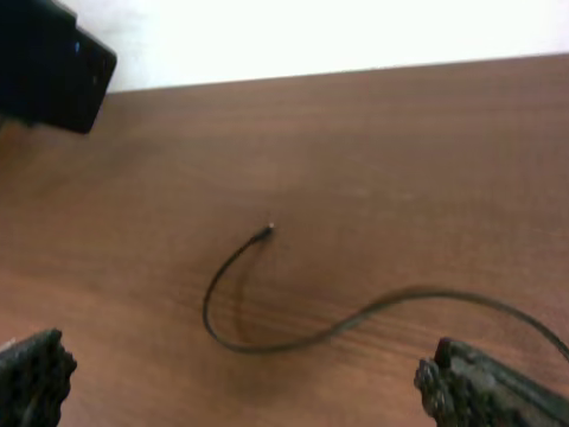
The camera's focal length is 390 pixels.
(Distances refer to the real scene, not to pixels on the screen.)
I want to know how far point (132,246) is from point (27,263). approximately 6.1 in
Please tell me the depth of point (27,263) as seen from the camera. approximately 18.5 in
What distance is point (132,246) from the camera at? approximately 17.5 in
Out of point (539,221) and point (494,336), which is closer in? point (494,336)
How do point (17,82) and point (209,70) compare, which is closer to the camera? point (17,82)
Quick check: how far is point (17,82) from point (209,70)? approximately 18.3 in
